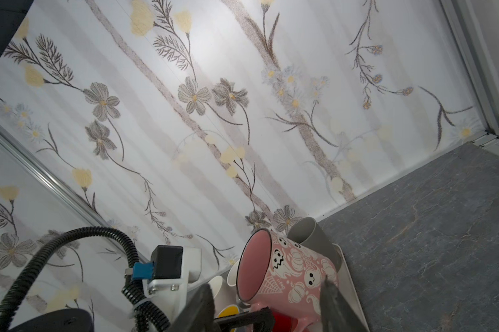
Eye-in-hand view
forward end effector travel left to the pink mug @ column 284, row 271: 129 mm
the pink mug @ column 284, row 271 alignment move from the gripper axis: right by 26 mm, down by 136 mm
